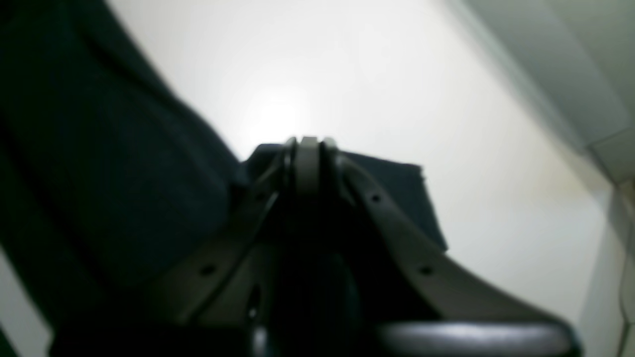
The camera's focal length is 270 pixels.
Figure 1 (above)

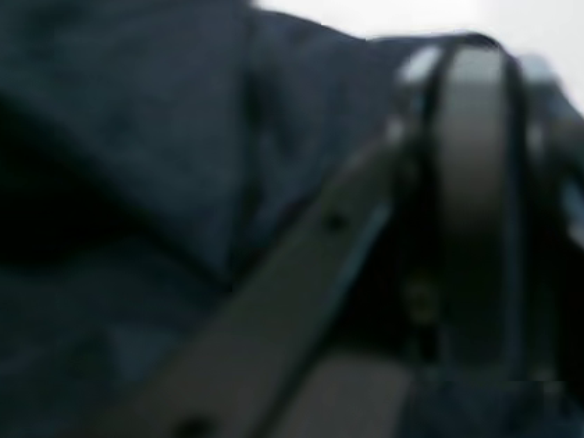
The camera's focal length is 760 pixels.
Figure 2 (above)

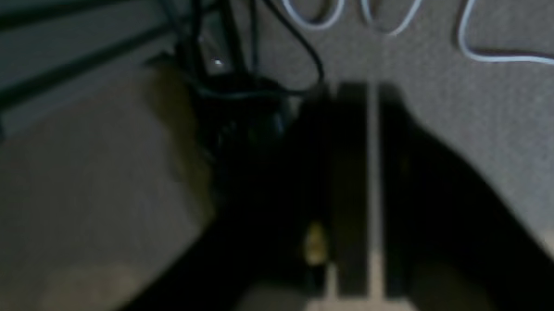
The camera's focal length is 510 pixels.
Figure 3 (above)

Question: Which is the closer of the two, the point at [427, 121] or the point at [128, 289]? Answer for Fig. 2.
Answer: point at [427, 121]

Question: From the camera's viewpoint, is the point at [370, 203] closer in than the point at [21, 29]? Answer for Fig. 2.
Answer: yes

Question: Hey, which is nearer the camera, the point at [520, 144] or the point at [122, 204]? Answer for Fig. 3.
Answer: point at [520, 144]

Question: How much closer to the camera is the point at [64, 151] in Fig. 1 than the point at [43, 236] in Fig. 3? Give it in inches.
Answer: 22.9

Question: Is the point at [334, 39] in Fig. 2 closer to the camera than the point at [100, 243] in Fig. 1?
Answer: no

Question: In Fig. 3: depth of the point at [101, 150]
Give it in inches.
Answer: 27.9

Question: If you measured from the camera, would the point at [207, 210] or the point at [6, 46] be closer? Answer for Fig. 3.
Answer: point at [6, 46]

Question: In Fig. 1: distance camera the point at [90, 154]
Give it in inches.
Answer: 7.9

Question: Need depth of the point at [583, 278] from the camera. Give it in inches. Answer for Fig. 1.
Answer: 16.2

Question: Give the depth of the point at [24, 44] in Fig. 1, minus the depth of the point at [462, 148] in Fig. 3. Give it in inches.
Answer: -17.3

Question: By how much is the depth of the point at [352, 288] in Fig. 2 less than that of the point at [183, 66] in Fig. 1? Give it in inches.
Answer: 7.2

